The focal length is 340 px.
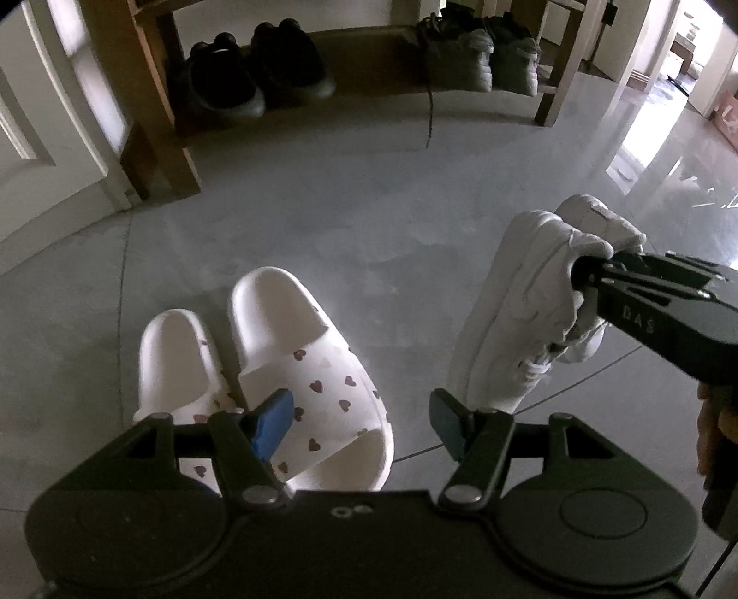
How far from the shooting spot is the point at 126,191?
0.393 m

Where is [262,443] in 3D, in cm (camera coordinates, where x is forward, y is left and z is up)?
(9.7, 3.3, -4.1)

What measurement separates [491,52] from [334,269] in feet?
1.181

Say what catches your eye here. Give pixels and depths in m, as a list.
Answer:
- floor (350, 221): 0.405 m
- heart-print slides (286, 363): 0.235 m
- white sneakers (530, 303): 0.175 m

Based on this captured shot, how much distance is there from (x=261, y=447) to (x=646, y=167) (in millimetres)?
855

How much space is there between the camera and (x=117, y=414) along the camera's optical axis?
290 mm

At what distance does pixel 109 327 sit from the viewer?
0.335m

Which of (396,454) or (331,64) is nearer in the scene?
(396,454)

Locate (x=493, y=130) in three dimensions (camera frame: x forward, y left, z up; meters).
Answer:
(0.509, -0.216, 0.319)

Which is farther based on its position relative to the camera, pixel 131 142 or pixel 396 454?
pixel 131 142

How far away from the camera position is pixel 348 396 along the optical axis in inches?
10.20

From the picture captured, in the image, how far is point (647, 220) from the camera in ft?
1.442

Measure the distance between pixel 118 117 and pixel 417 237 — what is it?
47.3 cm

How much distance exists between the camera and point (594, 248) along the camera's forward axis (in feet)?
0.502

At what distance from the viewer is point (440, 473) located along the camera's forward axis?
11.08 inches

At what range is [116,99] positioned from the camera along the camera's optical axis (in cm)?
31.7

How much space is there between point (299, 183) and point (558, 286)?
37.3 centimetres

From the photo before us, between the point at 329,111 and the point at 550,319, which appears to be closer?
the point at 550,319
